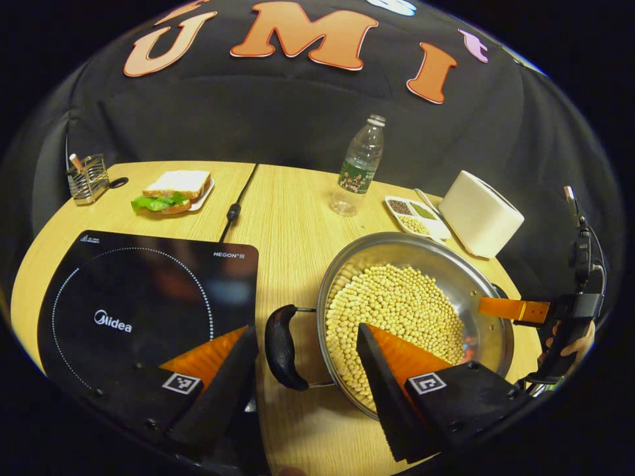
Q1. Need the farther of the spot at (188, 127) and the spot at (177, 219) from the camera.
A1. the spot at (188, 127)

Q2. From the camera's point of view, is the spot at (140, 263) or the spot at (484, 218) farther away?
A2. the spot at (484, 218)

Q3. How far away does the spot at (137, 200) sit from the point where this was shot?
A3. 0.270 m

Q4. I want to know how far the spot at (274, 166) is from the camera.
A4. 0.560 m

Q5. Quick sanity check: the spot at (470, 311) more than 0.5 m out from the camera? True or false?
A5. false

